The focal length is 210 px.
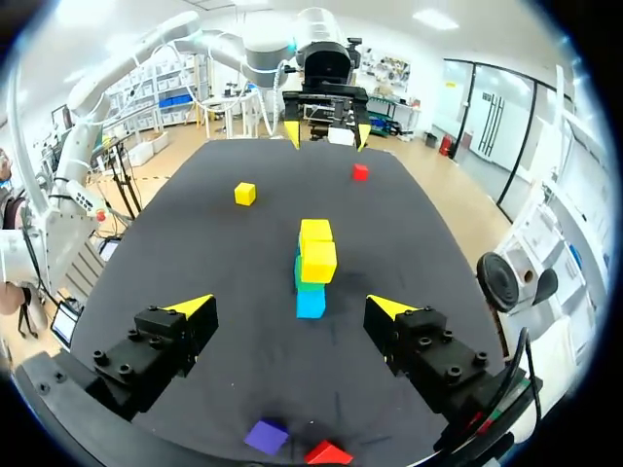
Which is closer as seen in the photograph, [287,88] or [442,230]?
[442,230]

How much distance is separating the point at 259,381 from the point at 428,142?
192.80 inches

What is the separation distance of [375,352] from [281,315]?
4.84 inches

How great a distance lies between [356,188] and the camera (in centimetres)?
46.2

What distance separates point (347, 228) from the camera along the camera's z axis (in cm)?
35.6

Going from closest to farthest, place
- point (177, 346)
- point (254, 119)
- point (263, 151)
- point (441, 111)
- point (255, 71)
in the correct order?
point (177, 346) → point (255, 71) → point (263, 151) → point (254, 119) → point (441, 111)

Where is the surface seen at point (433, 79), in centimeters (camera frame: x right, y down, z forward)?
(304.9, -330.8, 295.1)

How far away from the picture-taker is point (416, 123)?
12.086 feet

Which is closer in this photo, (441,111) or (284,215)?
(284,215)

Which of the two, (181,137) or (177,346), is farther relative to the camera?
(181,137)

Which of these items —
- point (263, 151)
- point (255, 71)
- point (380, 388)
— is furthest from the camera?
point (263, 151)

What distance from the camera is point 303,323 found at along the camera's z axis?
0.23m

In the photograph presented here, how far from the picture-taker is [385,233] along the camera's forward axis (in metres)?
0.35

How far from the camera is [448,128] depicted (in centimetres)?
329.1

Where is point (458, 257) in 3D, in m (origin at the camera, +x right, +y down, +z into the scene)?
(0.317, 0.062, 0.314)

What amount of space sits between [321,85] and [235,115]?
4070 millimetres

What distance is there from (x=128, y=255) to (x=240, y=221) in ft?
0.72

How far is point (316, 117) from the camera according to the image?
3328 mm

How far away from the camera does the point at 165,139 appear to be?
101.39 inches

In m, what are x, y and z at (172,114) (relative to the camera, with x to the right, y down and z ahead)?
(-2.735, -2.453, 3.399)

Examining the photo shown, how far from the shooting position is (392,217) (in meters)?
0.39

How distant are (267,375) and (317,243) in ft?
0.50

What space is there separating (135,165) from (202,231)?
2915 mm
